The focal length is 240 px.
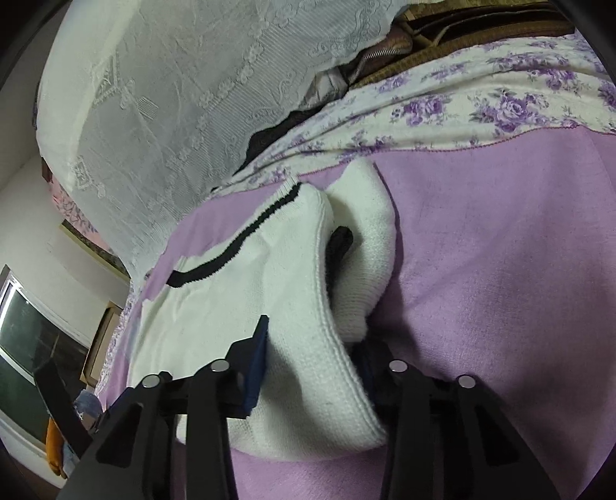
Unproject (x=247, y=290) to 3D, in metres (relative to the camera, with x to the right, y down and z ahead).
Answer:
(-0.048, 0.022, 0.176)

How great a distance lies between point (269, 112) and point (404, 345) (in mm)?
536

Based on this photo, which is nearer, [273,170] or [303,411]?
[303,411]

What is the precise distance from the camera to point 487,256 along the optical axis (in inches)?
3.47

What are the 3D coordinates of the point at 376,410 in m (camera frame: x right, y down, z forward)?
(0.022, 0.049, 0.065)

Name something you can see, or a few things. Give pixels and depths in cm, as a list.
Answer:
- floral sheet (481, 107): 12.8 cm
- folded sleeve (369, 246): 12.4 cm

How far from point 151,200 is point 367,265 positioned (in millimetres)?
842

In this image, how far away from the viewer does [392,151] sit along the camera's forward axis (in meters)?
0.183

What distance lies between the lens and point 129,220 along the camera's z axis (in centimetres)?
74.1

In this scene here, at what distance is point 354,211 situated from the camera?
0.480 ft

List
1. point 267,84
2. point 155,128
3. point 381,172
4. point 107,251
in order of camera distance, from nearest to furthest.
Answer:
point 381,172, point 267,84, point 155,128, point 107,251

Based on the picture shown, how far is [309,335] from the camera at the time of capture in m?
0.090

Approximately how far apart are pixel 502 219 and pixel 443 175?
58mm

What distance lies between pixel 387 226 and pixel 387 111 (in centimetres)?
15.9

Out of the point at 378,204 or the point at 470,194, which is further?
the point at 378,204

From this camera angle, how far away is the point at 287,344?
9.5cm

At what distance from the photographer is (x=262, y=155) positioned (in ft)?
1.369

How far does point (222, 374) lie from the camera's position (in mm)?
71
